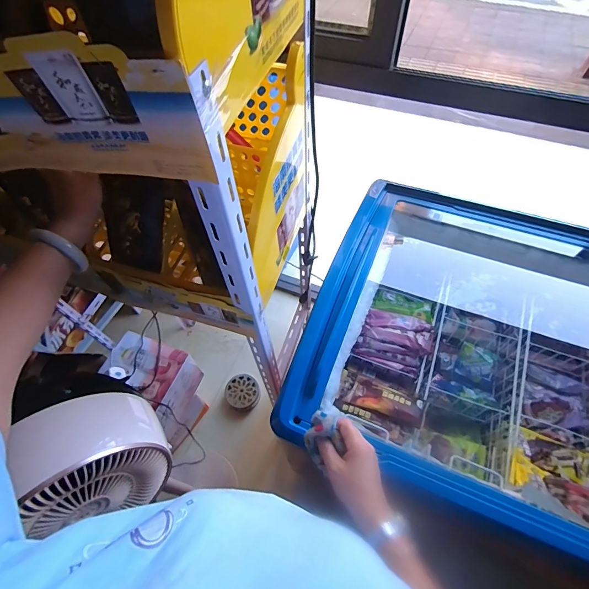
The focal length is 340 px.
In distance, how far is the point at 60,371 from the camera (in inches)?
47.39

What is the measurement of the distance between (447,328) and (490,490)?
1.304ft

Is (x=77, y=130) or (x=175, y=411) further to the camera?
(x=175, y=411)

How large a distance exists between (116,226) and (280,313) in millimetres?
1127

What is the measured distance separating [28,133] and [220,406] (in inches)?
49.95

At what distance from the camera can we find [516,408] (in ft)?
2.389

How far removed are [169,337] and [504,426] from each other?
4.438 feet

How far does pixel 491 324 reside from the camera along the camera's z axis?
2.973 ft

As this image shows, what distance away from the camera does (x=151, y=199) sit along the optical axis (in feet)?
1.706

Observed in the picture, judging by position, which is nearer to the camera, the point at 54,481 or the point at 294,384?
the point at 54,481

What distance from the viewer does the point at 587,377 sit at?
79.1 centimetres

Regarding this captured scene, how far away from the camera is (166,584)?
0.216 metres

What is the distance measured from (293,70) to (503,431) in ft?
2.721

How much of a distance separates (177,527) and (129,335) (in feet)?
3.350

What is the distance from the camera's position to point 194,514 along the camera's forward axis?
27.3cm

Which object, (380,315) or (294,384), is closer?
(294,384)

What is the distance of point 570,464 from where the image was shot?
27.05 inches

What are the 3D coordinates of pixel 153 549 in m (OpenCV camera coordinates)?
(-0.100, 0.181, 0.242)

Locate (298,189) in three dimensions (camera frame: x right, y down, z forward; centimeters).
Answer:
(0.8, -19.1, 62.0)

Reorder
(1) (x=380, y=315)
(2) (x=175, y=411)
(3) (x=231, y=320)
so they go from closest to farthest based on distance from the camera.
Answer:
(3) (x=231, y=320) < (1) (x=380, y=315) < (2) (x=175, y=411)

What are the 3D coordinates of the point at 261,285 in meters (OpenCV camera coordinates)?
(-0.055, -0.015, 0.563)

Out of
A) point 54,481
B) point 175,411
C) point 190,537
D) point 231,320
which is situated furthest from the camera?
point 175,411

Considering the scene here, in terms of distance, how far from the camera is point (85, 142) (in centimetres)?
31.2
